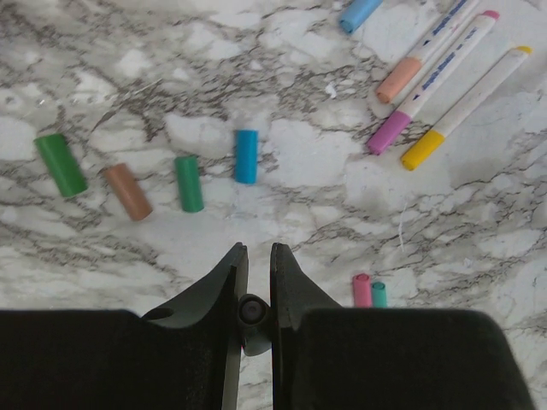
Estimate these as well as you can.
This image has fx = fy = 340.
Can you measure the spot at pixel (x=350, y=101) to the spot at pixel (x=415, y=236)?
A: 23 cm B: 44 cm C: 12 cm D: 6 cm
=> C
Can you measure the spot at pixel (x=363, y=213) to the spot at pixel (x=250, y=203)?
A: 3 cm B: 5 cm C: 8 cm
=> C
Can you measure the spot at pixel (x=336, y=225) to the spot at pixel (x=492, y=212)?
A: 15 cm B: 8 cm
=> A
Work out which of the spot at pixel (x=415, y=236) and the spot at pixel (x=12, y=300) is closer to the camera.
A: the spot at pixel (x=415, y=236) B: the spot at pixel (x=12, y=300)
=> B
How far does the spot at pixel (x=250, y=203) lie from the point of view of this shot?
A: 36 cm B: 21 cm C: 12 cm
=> B
